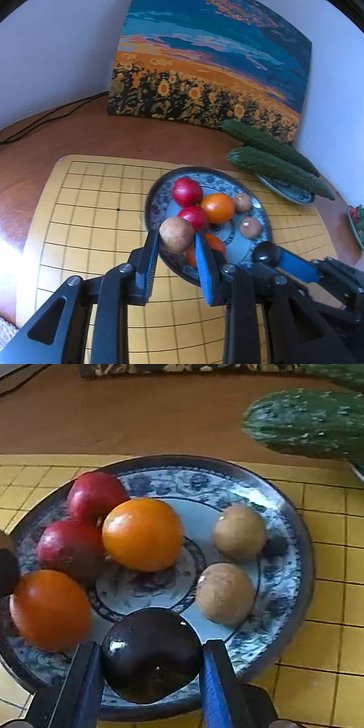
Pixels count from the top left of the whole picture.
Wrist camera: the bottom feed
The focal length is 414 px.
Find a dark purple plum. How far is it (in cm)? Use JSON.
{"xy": [151, 654], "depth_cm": 10.9}
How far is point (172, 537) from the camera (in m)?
0.17
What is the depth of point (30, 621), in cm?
15.2
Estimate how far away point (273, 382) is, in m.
0.32
